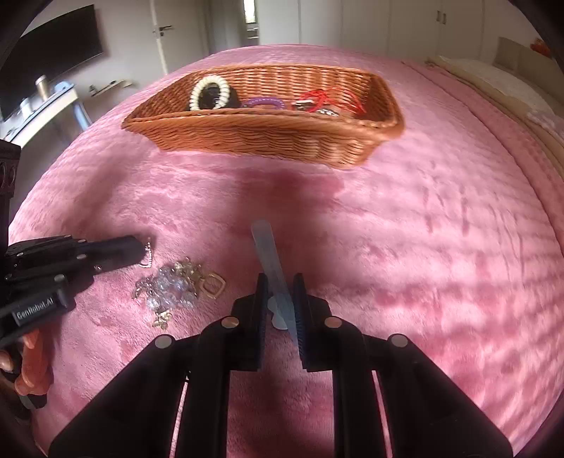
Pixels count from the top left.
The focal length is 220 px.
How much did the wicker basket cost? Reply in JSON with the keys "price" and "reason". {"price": null, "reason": "The photo can't show what the basket cost."}
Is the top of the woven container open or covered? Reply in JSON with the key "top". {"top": "open"}
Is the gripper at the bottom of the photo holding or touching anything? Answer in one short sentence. The tips of its jaws are at the lower end of a slim pale blue-grey piece, but I can't tell whether they are gripping it.
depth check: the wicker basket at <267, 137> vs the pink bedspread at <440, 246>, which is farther wicker basket
